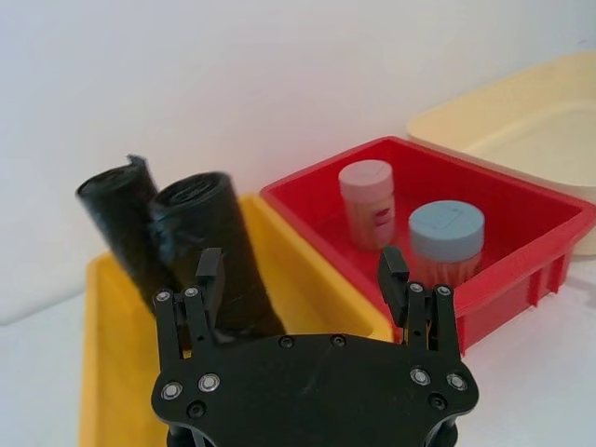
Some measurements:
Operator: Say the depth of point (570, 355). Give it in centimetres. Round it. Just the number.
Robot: 27
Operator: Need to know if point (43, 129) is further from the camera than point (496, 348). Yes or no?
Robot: yes
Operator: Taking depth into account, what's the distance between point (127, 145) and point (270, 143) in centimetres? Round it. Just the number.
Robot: 17
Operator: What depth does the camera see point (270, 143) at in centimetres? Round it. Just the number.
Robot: 47
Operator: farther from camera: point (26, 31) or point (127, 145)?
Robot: point (127, 145)
